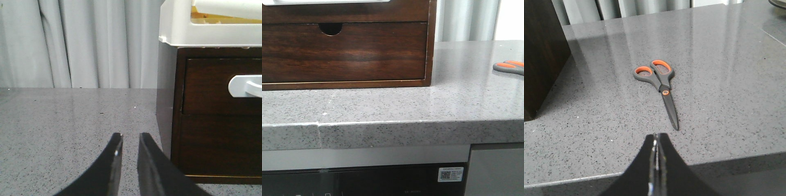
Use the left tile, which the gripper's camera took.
Depth reading at the white tray seen at (196, 33)? In millimetres, please. Reply in plain English.
Around 253 millimeters.

If you measured from the camera, would pixel (56, 92) or pixel (239, 28) be closer? Reply in plain English.
The closer one is pixel (239, 28).

Is it pixel (149, 154) or pixel (0, 78) that's farther from the camera? Reply in plain English.
Pixel (0, 78).

